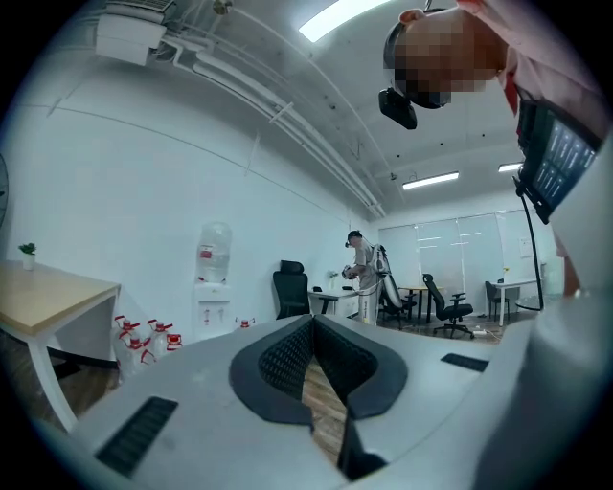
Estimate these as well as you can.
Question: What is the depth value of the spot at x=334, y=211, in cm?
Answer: 282.8

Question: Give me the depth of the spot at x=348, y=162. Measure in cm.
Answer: 294.0

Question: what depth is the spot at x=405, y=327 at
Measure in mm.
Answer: 2138

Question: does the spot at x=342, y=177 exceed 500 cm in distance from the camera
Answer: No

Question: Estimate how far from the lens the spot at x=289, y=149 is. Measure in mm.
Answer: 2040

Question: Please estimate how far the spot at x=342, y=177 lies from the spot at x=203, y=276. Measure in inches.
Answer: 98.0

